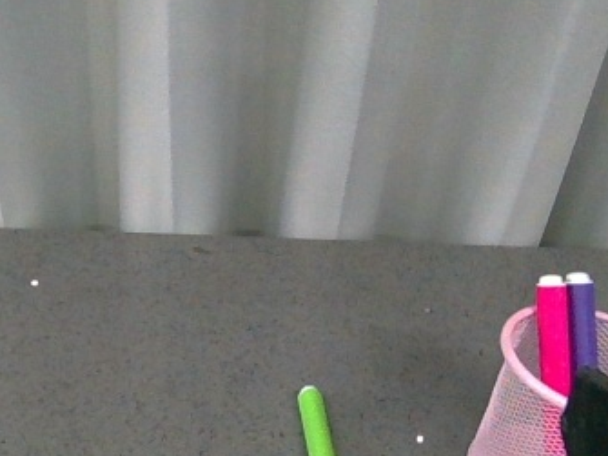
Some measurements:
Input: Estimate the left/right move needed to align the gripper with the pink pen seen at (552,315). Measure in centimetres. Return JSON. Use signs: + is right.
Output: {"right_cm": 16.5}
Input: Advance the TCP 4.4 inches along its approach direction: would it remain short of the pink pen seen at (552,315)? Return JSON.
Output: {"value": true}
